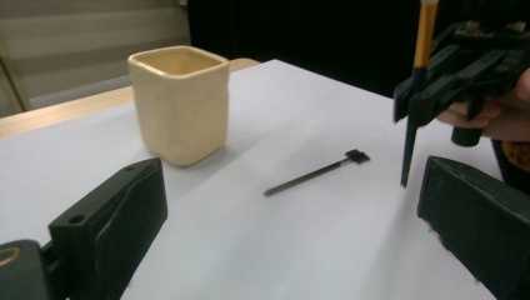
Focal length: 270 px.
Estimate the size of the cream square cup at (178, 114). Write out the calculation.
Real size ≈ 13.9 cm
Opposite edges: (178, 46), (178, 165)
Size in the image = 165 - 46 = 119 px
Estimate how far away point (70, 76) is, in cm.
128.0
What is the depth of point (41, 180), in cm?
27.1
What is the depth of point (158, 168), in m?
0.078
